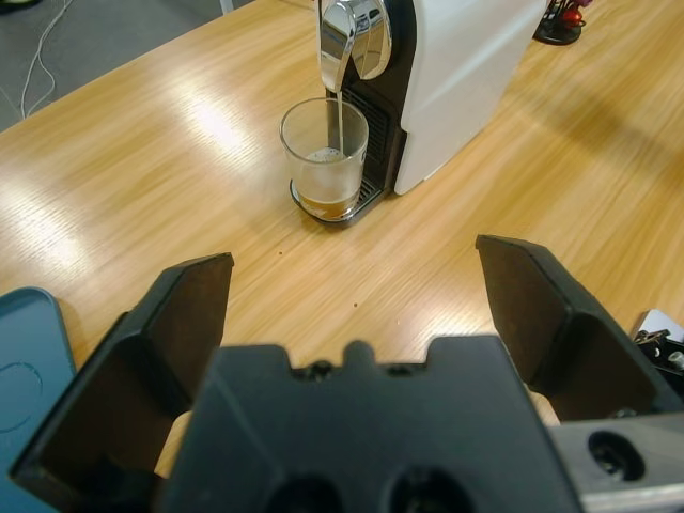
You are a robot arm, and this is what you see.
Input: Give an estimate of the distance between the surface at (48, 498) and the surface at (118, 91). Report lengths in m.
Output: Approximately 0.524 m.
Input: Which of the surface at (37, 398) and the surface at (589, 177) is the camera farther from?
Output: Looks like the surface at (589, 177).
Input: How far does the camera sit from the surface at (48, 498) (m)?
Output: I'd say 0.050 m.
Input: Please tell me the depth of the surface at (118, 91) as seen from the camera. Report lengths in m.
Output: I'd estimate 0.412 m.
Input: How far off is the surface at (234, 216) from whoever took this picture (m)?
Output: I'd say 0.348 m.
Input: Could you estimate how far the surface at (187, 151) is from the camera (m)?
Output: 0.379 m from the camera.
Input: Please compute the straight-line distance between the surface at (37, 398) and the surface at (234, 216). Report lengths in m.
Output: Close to 0.238 m.
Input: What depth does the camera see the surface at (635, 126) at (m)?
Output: 0.426 m or so.
